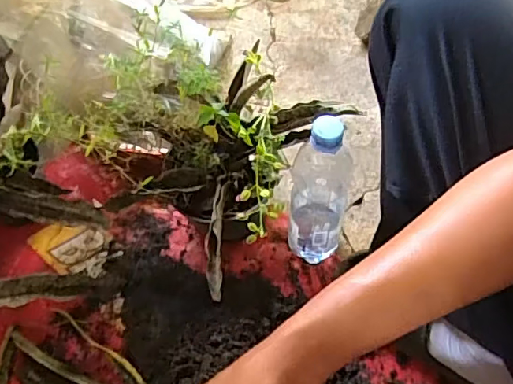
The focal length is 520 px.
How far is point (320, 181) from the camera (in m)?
0.571
